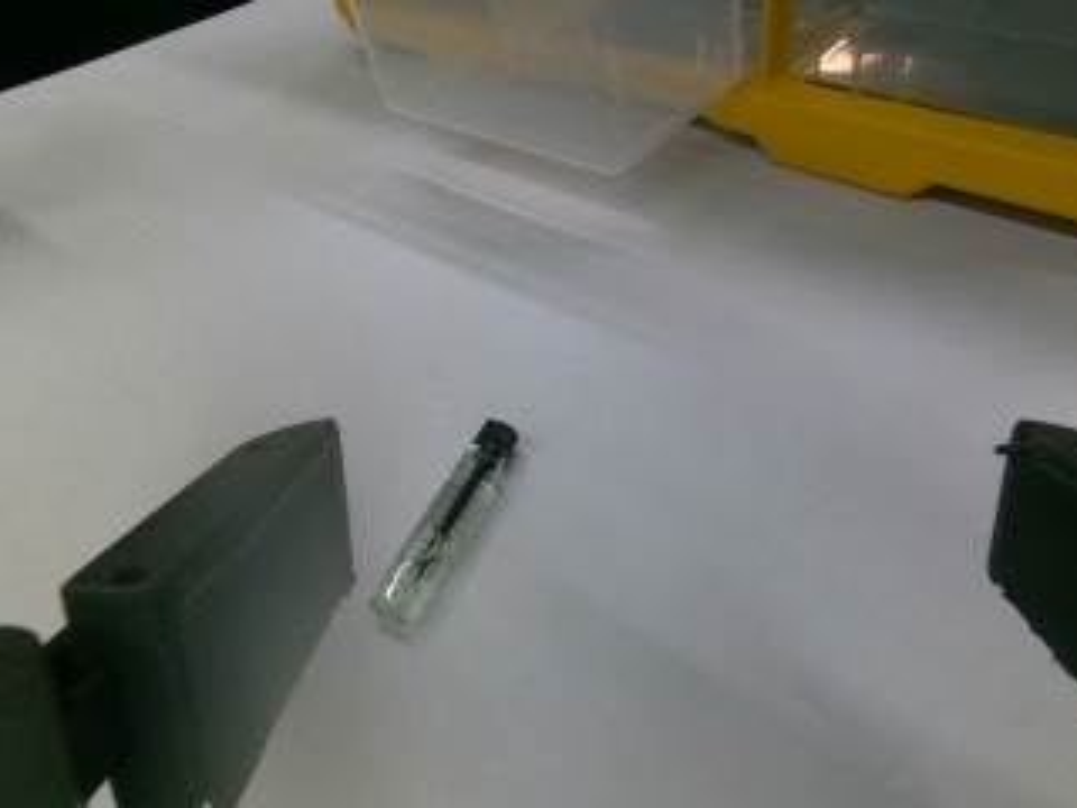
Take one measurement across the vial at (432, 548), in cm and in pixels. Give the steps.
Physical size ≈ 5.2 cm
Endpoints: (387, 617), (512, 429)
Size in the image = √((512 - 387)² + (617 - 429)²) = 226 px
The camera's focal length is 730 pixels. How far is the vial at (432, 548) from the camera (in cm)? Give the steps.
Distance from the camera = focal length × physical size / size in the image = 730 × 5.2 / 226 = 16.8 cm
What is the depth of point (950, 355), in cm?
18.6
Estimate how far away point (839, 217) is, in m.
0.234
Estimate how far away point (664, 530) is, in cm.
16.0
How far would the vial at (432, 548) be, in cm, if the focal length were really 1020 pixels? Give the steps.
Distance from the camera = focal length × physical size / size in the image = 1020 × 5.2 / 226 = 23.5 cm
